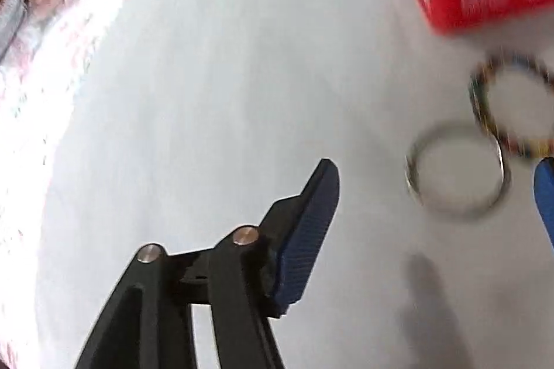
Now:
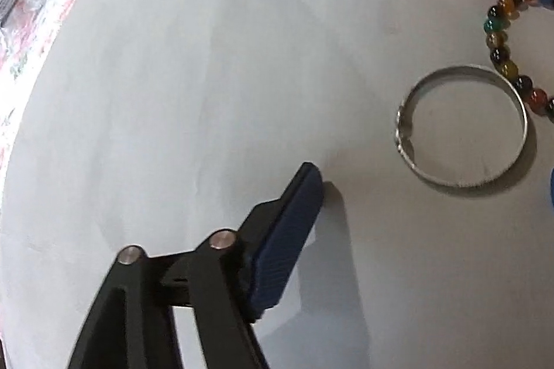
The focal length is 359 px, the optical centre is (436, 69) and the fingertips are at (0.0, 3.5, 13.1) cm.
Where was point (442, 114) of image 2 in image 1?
[438, 165]
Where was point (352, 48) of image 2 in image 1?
[361, 114]
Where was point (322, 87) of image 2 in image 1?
[341, 147]
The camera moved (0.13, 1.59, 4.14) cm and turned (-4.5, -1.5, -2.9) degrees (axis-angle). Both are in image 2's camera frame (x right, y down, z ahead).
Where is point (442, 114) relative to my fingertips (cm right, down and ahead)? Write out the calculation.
Same point in image 1: (438, 165)
Lens distortion: too large to triangulate
Depth ≈ 13.3 cm
Right of the camera = (x − centre x) × depth / focal length = (442 − 436) × 13.3 / 359 = 0.2 cm
Down from the camera = (y − centre y) × depth / focal length = (114 − 69) × 13.3 / 359 = 1.7 cm
From the fingertips = (right, down, depth) − fingertips = (0.2, 1.7, 13.3) − (0.0, 3.5, 13.1) = (0.2, -1.8, 0.2) cm
Between the fingers? maybe
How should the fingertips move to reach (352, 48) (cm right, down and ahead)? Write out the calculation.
Same point in image 1: (361, 114)
Lens distortion: small
Corrected for the turn = (361, 114) rotated by (4.5, 1.5, 2.9) degrees = (370, 82)
Shift in y = 82 − 48 = 34 px
Pixels from centre = 82 − 69 = 13 px
Depth = (focal length × move down − pixels from centre × move ahead) / shift = (359 × 1.59 − 13 × 4.14) / 34 = (570.81 − 53.82) / 34 = 516.99 / 34 = 15.2 cm
Right of the camera = (x − centre x) × depth / focal length = (352 − 436) × 15.2 / 359 = -3.6 cm
Down from the camera = (y − centre y) × depth / focal length = (48 − 69) × 15.2 / 359 = -0.9 cm
From the fingertips = (right, down, depth) − fingertips = (-3.6, -0.9, 15.2) − (0.0, 3.5, 13.1) = (-3.6, -4.4, 2.1) cm
Between the fingers? no
